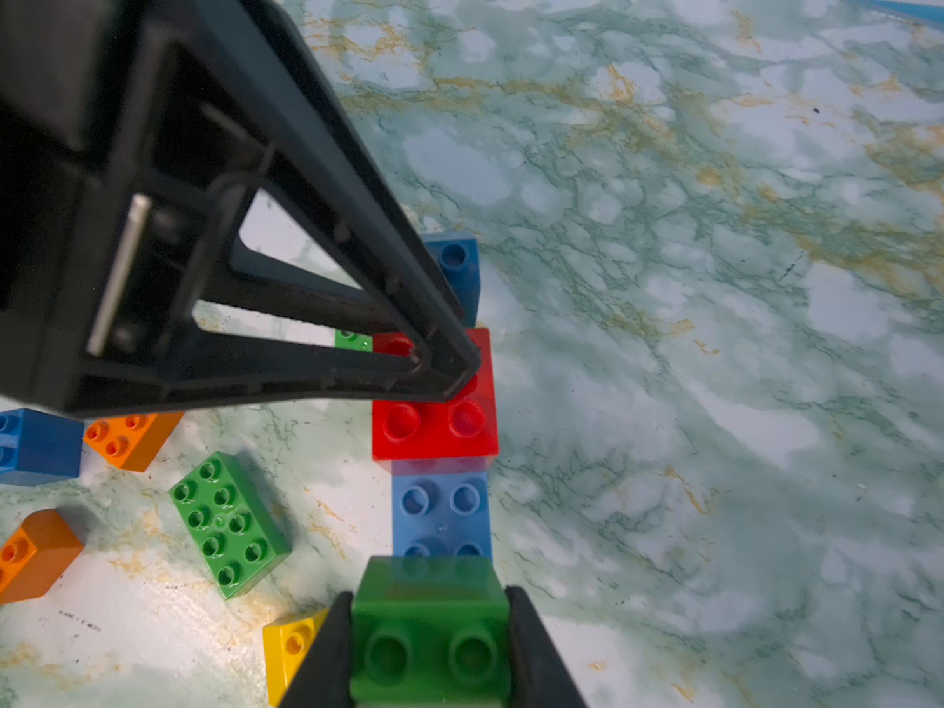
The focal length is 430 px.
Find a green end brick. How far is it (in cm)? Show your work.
Position in the image: (221, 509)
Endpoints: (195, 469), (260, 578)
Apparent span = sqrt((260 - 195)^2 + (578 - 469)^2) = 127 px
Real span: about 6.2 cm
Depth = focal length * real span / apparent span = 430 * 6.2 / 127 = 21.0 cm
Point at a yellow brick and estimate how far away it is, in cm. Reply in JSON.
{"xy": [289, 639], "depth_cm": 18.7}
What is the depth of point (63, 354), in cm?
6.4
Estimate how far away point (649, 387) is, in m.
0.234
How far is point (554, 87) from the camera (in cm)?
30.2
